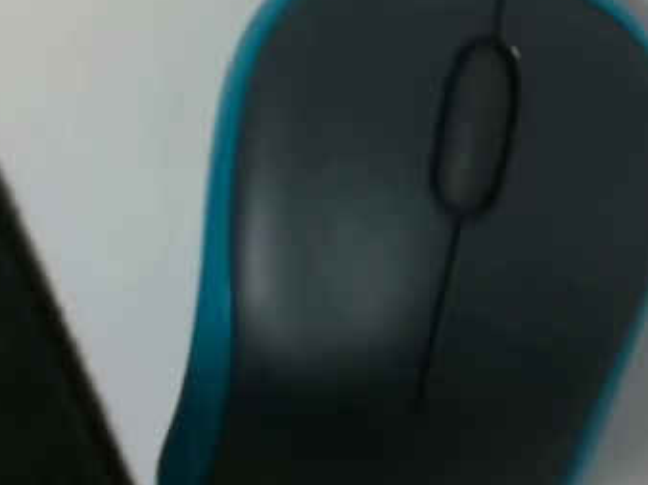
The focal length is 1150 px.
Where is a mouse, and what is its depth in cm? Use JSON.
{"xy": [443, 173], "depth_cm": 13.0}
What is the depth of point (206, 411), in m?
0.140
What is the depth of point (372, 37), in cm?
13.4
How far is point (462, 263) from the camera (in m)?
0.131
